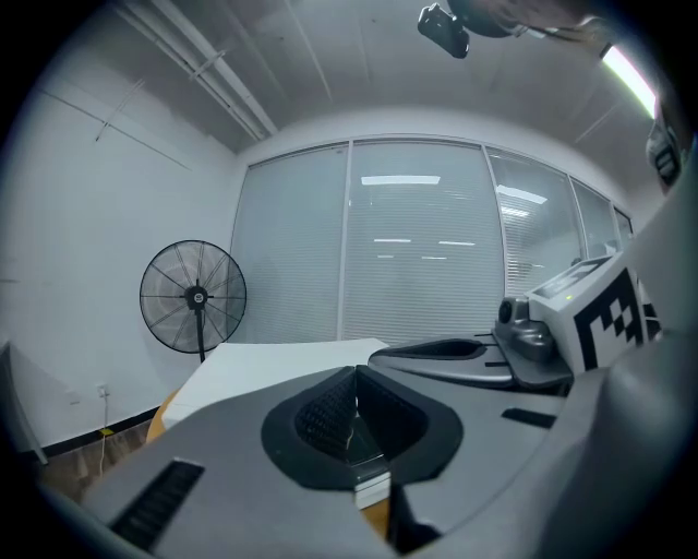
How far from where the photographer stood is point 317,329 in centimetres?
107.2

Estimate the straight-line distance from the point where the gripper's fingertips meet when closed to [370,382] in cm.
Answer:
2.5

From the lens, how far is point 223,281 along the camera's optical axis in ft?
3.473

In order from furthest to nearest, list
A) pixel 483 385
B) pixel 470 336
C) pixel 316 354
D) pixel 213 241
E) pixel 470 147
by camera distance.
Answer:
pixel 213 241, pixel 470 147, pixel 316 354, pixel 470 336, pixel 483 385

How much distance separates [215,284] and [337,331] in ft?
3.174

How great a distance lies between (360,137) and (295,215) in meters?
0.840

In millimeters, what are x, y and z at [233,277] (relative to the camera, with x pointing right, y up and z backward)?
(-890, 25, -1095)

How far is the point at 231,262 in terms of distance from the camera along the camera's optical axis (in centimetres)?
107.4

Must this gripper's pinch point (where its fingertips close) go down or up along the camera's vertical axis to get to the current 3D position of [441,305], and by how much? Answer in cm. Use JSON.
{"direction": "down", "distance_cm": 9.1}

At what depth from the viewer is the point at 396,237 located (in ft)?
3.260

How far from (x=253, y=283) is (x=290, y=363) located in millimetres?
1162

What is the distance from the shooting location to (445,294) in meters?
0.910

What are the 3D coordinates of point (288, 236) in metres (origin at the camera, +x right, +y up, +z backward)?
(-0.470, 0.336, -1.166)

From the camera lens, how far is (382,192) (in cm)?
103.0

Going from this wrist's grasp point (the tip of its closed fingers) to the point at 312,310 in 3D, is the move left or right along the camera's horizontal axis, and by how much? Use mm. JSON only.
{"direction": "left", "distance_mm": 270}

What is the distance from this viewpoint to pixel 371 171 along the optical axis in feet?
3.467

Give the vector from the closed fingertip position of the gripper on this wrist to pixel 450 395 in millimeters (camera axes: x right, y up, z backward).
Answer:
(34, 5, 56)

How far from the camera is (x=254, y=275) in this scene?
121.7 centimetres

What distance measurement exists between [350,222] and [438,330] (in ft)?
2.917

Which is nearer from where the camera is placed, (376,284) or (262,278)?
(376,284)

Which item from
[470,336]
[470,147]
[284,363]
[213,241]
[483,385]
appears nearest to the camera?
[483,385]

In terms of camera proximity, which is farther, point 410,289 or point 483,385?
point 410,289

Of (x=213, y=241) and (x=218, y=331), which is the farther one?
(x=213, y=241)

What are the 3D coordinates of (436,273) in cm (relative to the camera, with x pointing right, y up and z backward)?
(51.8, 4.6, -92.8)

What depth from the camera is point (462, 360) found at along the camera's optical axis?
0.291 ft

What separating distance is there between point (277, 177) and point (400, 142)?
3.509 ft

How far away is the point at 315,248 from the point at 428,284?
76.9 cm
